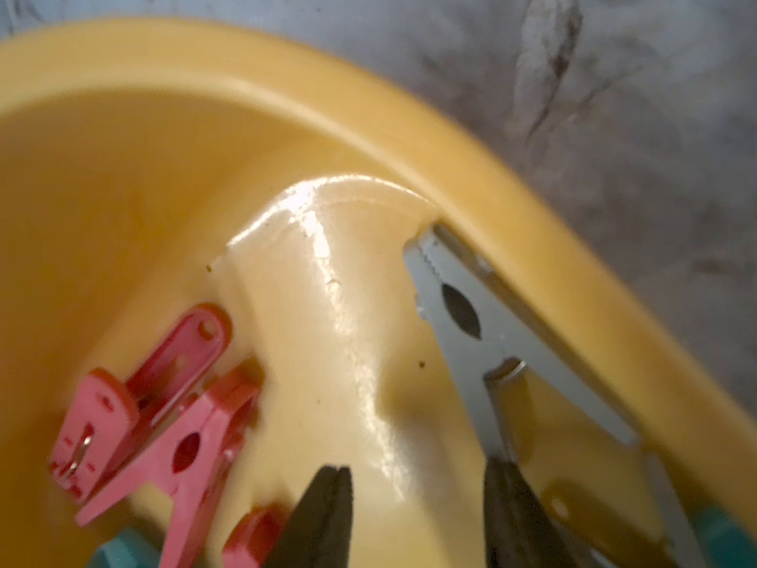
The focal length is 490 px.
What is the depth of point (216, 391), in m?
0.11
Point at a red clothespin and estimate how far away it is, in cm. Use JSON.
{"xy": [115, 415], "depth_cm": 10.6}
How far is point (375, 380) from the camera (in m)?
0.11
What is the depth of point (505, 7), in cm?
9.7
